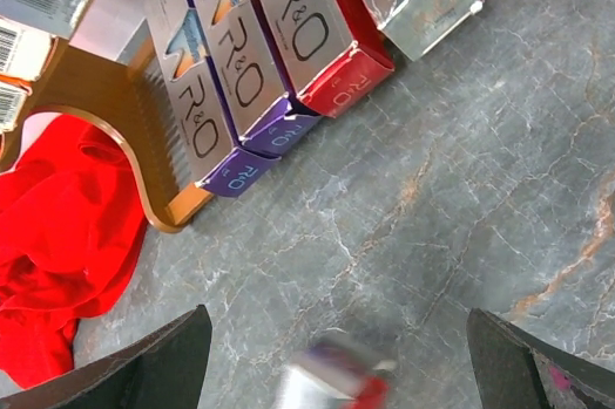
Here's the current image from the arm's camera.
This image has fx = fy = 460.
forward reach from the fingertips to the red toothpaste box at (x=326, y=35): 0.18 metres
